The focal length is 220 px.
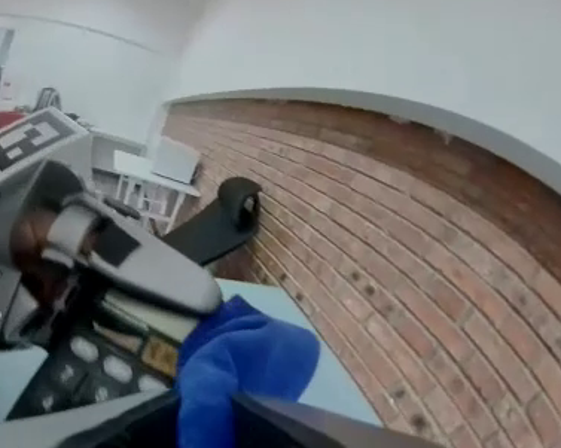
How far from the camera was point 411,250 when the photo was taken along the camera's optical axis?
0.594 meters

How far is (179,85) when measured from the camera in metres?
2.440

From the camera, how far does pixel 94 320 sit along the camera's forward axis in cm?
9.3

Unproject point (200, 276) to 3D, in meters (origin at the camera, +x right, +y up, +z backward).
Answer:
(-0.045, -0.029, -0.120)

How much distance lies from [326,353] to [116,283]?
0.658 meters

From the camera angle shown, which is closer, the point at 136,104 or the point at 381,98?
the point at 381,98

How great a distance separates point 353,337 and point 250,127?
1180 millimetres

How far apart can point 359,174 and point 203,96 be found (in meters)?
1.609

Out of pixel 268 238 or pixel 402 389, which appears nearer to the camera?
pixel 402 389

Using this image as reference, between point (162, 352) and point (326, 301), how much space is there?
2.169ft

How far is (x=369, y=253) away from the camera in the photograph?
2.187 ft

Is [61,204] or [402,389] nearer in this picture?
[61,204]

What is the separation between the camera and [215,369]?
0.086 m

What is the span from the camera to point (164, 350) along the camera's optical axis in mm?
101

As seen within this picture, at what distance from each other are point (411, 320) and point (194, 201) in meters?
1.506

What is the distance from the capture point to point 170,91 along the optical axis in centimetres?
278.9

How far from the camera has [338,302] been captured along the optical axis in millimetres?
675

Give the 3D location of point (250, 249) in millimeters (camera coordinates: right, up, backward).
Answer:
(-132, -112, -1024)

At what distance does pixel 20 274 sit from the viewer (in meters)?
0.066

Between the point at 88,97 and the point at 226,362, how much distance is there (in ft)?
13.442

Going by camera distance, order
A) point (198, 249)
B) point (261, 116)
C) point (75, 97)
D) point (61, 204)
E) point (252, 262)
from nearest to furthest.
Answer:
point (61, 204) → point (198, 249) → point (252, 262) → point (261, 116) → point (75, 97)

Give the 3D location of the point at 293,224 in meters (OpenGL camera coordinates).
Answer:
(0.051, 0.001, -0.894)

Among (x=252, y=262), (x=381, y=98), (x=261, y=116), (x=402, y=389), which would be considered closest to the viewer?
(x=402, y=389)
